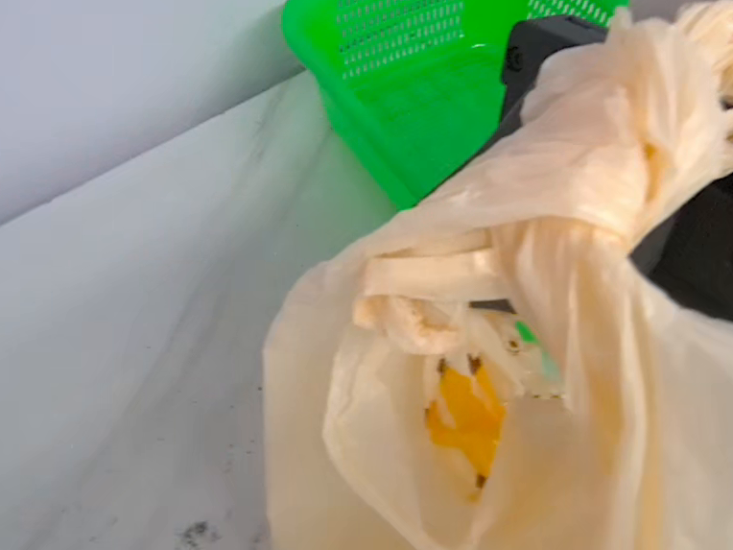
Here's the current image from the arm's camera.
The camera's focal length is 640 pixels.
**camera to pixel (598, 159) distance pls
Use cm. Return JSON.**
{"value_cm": 12.9}

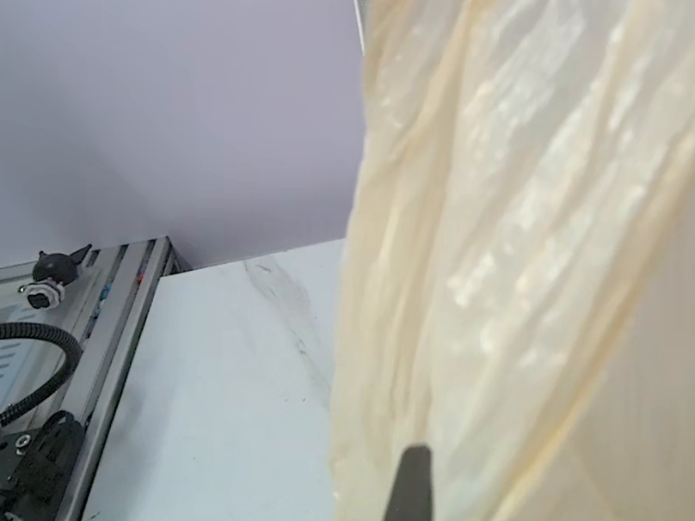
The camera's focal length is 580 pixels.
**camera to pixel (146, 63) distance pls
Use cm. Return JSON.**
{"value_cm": 54.8}

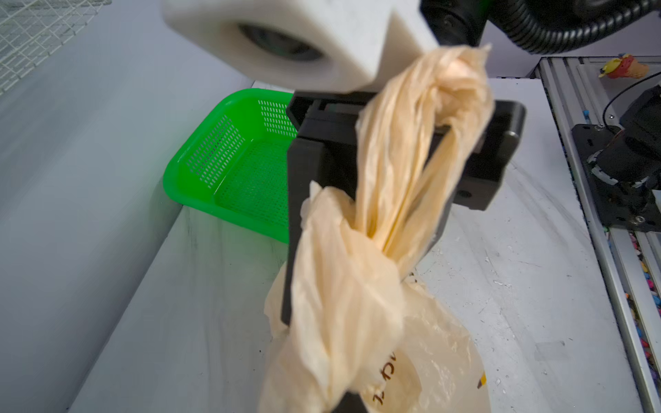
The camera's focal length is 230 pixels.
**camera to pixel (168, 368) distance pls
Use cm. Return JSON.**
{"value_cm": 34.3}

